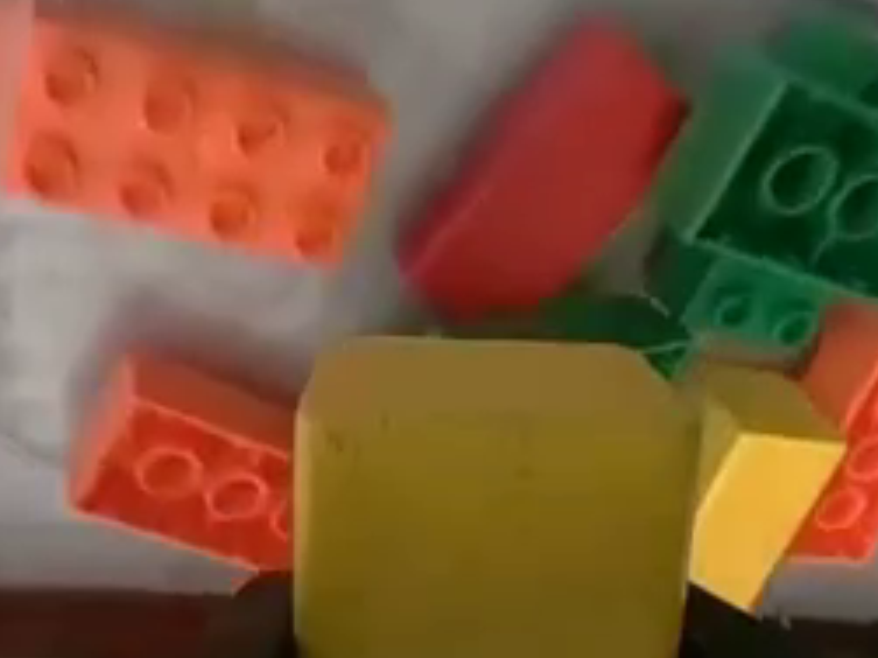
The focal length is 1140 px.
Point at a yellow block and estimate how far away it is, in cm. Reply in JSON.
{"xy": [771, 442], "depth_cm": 25.1}
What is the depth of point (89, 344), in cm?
24.3
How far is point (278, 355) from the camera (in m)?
0.253
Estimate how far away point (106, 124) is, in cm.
19.8
